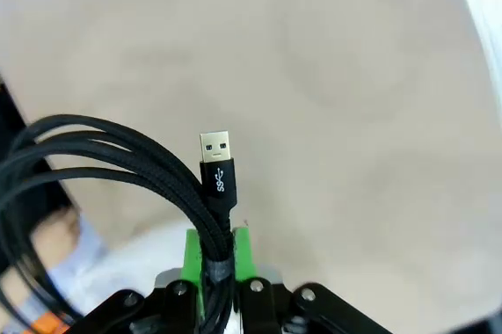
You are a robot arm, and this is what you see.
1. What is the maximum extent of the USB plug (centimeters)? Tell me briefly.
4.4 cm or so.
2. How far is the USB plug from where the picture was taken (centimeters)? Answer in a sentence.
It's about 13.3 cm away.
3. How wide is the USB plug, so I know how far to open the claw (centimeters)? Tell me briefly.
About 1.4 cm.
